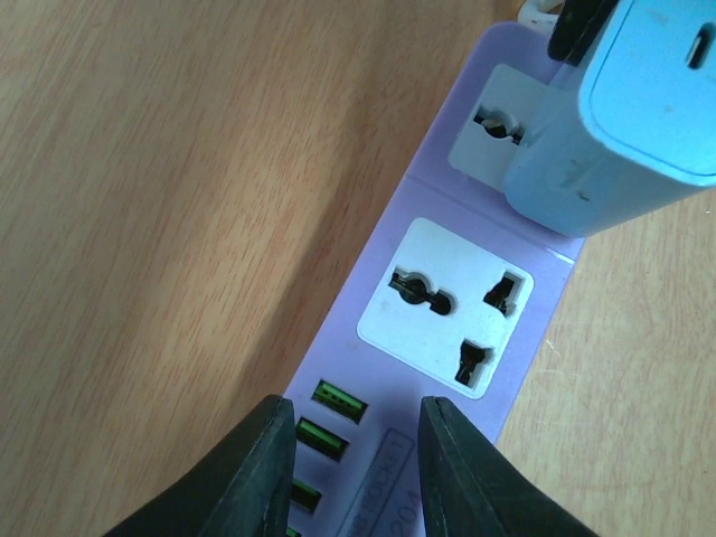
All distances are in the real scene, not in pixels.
What distance is there between the spot at (196,346) and the spot at (715,398)? Answer in a sentence.
Answer:
The actual distance between the spot at (196,346) and the spot at (715,398) is close to 162 millimeters.
Give me the range from the camera to the spot at (303,336). Answer in a sentence.
Answer:
Relative to the camera, the spot at (303,336) sits at a depth of 132 millimeters.
Work out how far the spot at (358,50) is from the camera's viewpoint. Answer in a sentence.
Answer:
The spot at (358,50) lies at roughly 149 millimeters from the camera.
Camera distance of the spot at (283,252)? Answer in a sentence.
Answer:
Relative to the camera, the spot at (283,252) sits at a depth of 136 millimeters.
Tell me the distance between the spot at (358,50) and the spot at (303,336). Answer in a sentence.
Answer:
From the spot at (358,50) to the spot at (303,336) it is 98 millimeters.
Note to self: check how much farther the spot at (196,346) is from the camera than the spot at (440,282). Answer in a sentence.
Answer:
The depth gap between the spot at (440,282) and the farther spot at (196,346) is 23 millimeters.
the depth at the spot at (616,506)? Answer in a sentence.
Answer:
In camera coordinates, the spot at (616,506) has a depth of 129 millimeters.
Q: distance between the spot at (440,282) and the spot at (616,506)? Answer in a sentence.
Answer:
Measured point to point, the spot at (440,282) and the spot at (616,506) are 92 millimeters apart.
